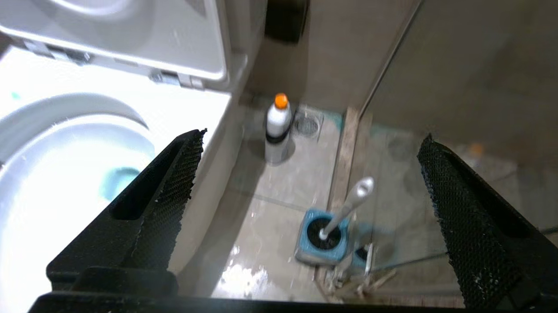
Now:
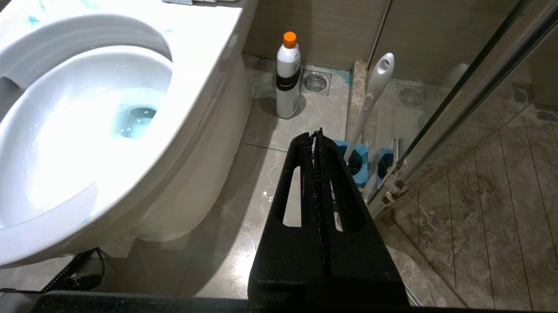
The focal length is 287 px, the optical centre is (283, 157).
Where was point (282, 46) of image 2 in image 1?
[273, 107]
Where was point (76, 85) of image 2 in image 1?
[58, 151]
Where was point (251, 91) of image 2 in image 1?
[241, 132]
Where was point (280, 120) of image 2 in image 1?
[267, 166]
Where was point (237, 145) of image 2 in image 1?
[222, 192]
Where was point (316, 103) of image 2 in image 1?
[305, 149]
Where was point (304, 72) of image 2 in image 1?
[296, 114]
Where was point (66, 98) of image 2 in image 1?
[48, 165]
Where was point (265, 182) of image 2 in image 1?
[247, 233]
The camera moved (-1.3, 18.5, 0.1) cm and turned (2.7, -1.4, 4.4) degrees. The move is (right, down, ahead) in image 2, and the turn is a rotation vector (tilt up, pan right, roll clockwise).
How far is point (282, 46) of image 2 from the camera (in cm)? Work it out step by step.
Same point in image 1: (273, 107)
Lens distortion: small
Without the rotation = (273, 107) rotated by (-2.7, 1.4, -4.4) degrees = (277, 121)
Disparity in y = 121 - 46 = 75 px
Pixels from centre = 121 - 157 = -36 px
Depth = (focal length * move down - pixels from centre * move ahead) / disparity = (287 * 18.5 - (-36) * 0.1) / 75 = (5309.5 - (-3.6)) / 75 = 5313.1 / 75 = 70.8 cm
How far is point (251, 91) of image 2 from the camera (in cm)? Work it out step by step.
Same point in image 1: (241, 132)
Lens distortion: small
Without the rotation = (241, 132) rotated by (-2.7, 1.4, -4.4) degrees = (247, 149)
Disparity in y = 149 - 91 = 58 px
Pixels from centre = 149 - 157 = -8 px
Depth = (focal length * move down - pixels from centre * move ahead) / disparity = (287 * 18.5 - (-8) * 0.1) / 58 = (5309.5 - (-0.8)) / 58 = 5310.3 / 58 = 91.6 cm
